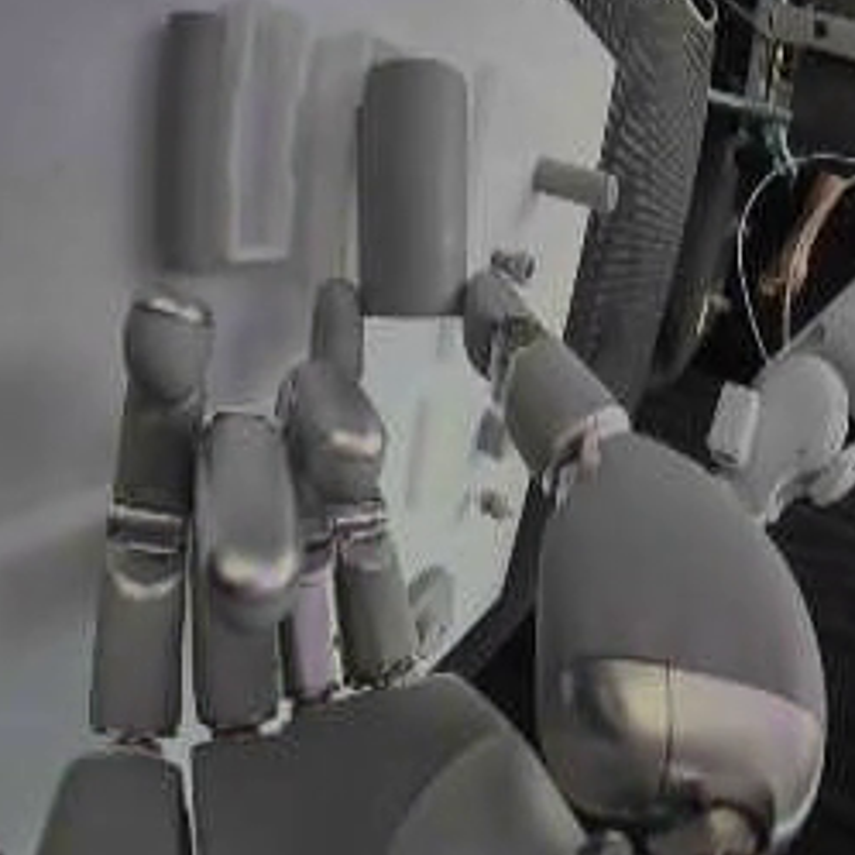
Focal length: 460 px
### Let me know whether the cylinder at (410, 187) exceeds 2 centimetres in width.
Yes

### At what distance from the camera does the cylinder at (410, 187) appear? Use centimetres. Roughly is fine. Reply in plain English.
The estimated depth of the cylinder at (410, 187) from the camera is 12 centimetres.

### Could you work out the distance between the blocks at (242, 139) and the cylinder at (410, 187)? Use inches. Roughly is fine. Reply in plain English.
In the real scene, the blocks at (242, 139) and the cylinder at (410, 187) are separated by 2 inches, point to point.

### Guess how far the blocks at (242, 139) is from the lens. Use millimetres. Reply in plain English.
The blocks at (242, 139) lies at roughly 105 millimetres from the camera.

